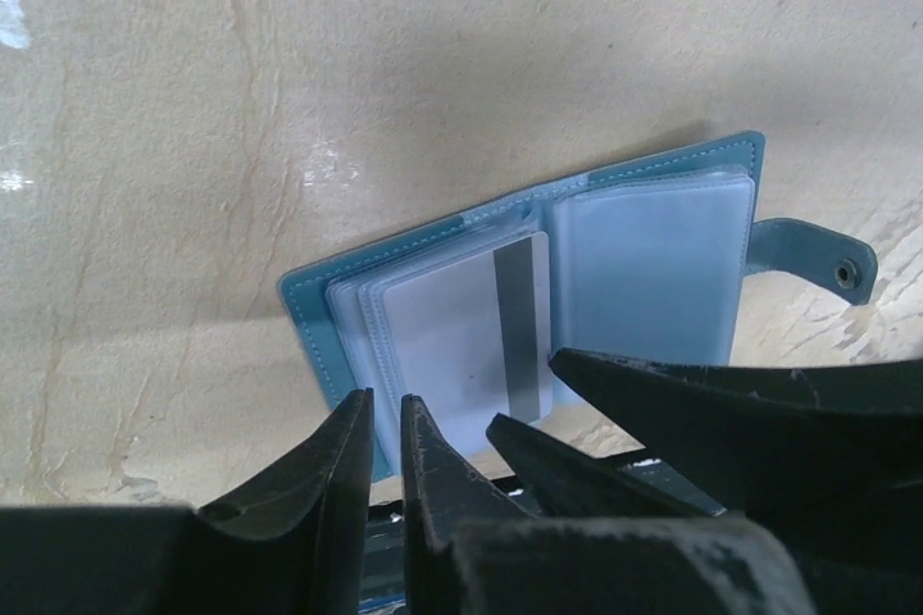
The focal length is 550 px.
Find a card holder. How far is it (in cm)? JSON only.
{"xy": [624, 236], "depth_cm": 18.1}
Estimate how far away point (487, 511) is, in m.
0.07
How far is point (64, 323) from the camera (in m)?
0.14
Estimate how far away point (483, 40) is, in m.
0.14
